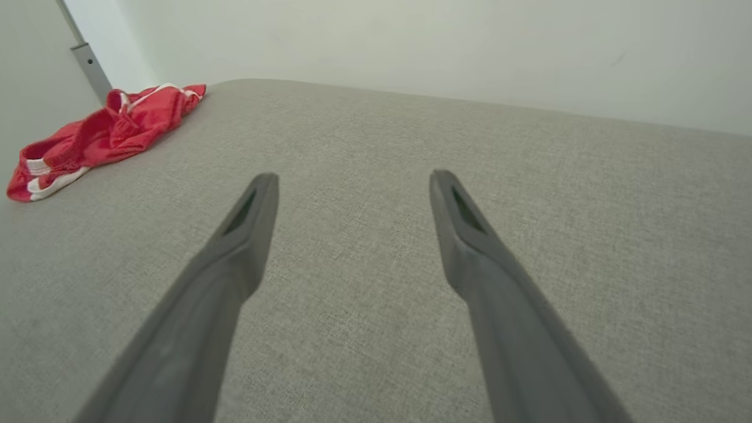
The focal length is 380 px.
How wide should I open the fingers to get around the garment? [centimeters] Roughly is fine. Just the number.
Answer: 6
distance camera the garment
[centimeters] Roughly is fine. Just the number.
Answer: 42
